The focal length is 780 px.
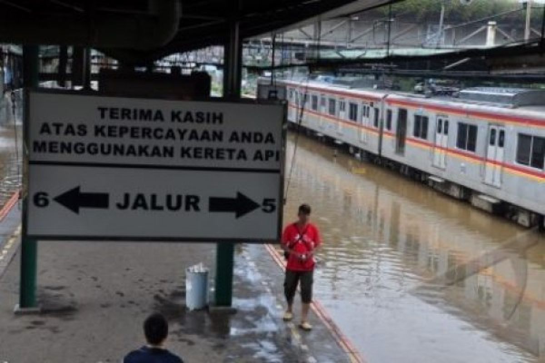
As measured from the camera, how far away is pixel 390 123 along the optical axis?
1225 inches

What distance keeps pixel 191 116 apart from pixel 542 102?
55.7ft

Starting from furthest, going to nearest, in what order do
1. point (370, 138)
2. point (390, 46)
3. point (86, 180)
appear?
1. point (370, 138)
2. point (390, 46)
3. point (86, 180)

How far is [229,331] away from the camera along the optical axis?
389 inches

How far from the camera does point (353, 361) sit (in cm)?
910

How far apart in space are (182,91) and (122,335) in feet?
10.0

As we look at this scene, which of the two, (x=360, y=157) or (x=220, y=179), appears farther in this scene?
(x=360, y=157)

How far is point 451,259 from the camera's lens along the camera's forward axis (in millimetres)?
16953

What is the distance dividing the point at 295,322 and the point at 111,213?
403 cm

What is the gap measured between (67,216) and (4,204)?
41.7ft

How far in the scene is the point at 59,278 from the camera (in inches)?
477

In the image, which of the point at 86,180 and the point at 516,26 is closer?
the point at 86,180

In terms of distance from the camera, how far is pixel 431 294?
13.6 meters

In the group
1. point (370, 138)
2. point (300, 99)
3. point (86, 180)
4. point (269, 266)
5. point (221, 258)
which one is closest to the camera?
point (86, 180)

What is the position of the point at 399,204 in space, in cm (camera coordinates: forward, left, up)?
(2400, -391, -72)

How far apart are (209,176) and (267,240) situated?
32.5 inches

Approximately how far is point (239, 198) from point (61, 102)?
6.23ft

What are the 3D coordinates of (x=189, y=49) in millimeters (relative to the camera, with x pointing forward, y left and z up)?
(19000, 2034, 3231)

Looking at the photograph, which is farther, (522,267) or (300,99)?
(300,99)

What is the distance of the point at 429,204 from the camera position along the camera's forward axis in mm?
24484

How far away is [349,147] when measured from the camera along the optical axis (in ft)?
127

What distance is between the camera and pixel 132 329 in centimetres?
971

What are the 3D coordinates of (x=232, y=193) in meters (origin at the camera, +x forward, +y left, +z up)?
(7.53, 0.39, -0.11)
